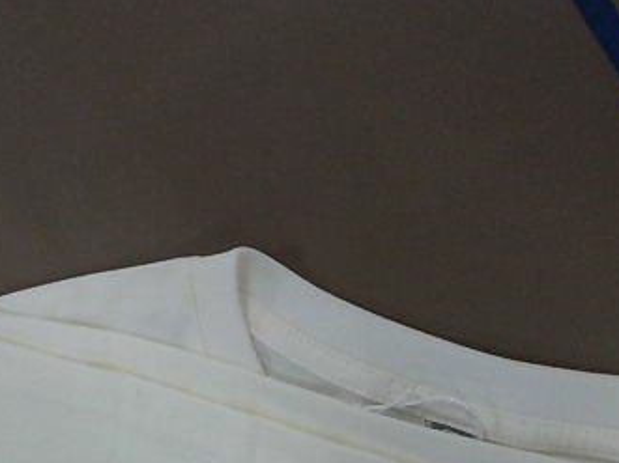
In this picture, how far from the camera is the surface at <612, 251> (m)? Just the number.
0.289
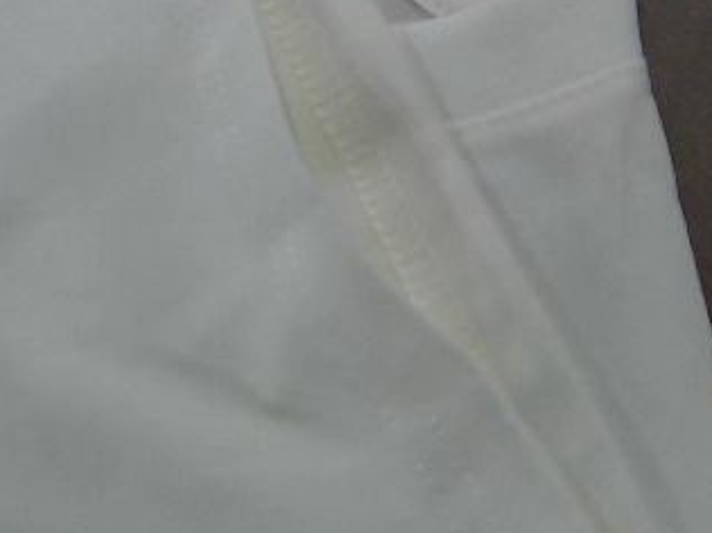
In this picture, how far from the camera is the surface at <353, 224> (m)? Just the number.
0.186
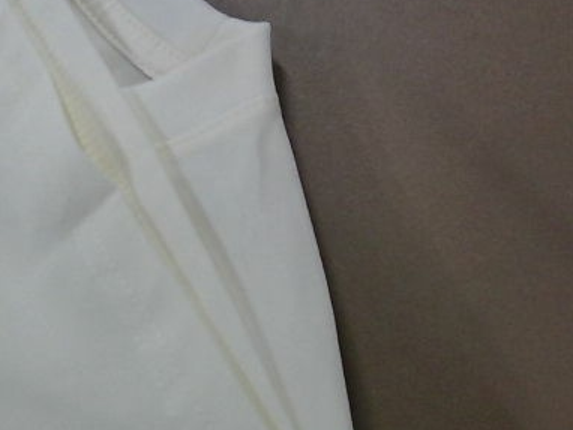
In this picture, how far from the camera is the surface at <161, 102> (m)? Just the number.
0.199
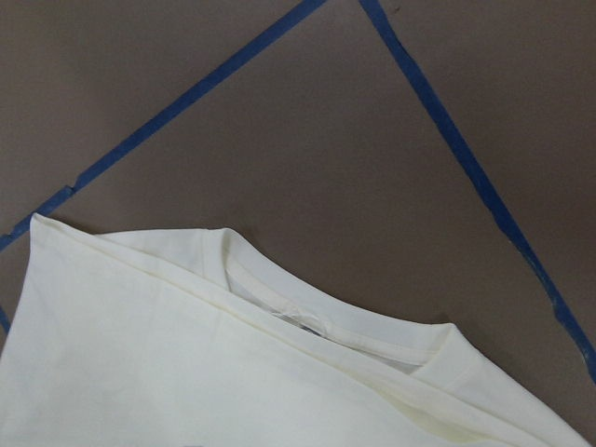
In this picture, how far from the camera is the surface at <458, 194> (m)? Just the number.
0.279
